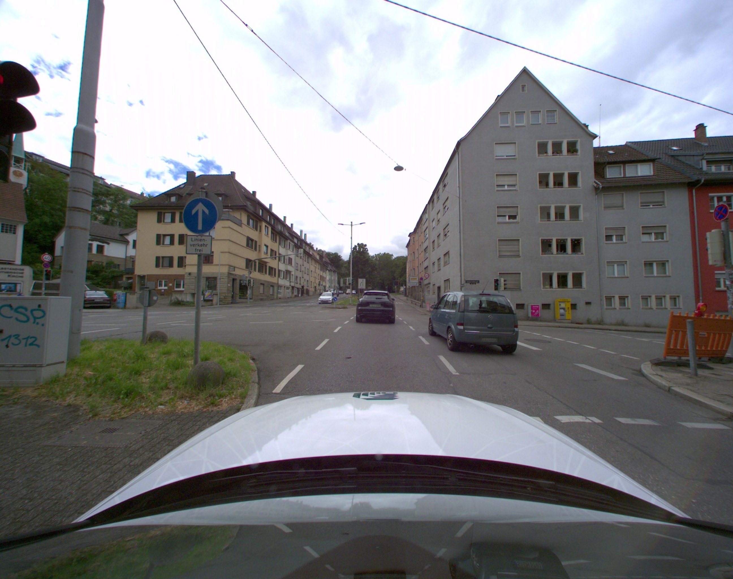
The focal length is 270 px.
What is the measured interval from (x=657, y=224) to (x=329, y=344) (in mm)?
27751

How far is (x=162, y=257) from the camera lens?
36.7 meters

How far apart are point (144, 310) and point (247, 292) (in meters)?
28.2

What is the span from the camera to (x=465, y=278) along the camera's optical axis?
72.4 ft

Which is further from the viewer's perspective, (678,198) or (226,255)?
(226,255)

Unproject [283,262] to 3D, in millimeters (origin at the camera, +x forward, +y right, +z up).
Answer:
(52203, -16744, 4691)

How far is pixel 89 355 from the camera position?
16.8ft

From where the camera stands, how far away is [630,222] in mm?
21485

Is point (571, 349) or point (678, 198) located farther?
point (678, 198)

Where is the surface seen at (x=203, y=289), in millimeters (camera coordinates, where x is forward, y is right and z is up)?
(29942, -18381, -164)

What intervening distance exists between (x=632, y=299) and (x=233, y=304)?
126 feet

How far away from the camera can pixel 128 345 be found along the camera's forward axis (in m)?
5.93

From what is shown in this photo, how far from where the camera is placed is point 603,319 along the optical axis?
69.3 ft

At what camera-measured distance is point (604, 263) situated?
21597 millimetres

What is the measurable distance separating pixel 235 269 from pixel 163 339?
3082 cm

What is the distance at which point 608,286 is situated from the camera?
2144 cm

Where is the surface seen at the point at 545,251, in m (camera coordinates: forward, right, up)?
(23.21, 14.71, 3.06)

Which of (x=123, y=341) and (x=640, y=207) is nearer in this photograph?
(x=123, y=341)

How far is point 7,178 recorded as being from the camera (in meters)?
1.93

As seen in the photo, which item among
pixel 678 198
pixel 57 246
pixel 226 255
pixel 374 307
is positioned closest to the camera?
pixel 374 307

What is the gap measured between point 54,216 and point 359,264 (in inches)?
2136

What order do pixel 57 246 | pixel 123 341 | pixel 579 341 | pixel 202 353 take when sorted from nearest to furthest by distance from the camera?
pixel 202 353 < pixel 123 341 < pixel 579 341 < pixel 57 246

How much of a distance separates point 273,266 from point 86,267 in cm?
2934
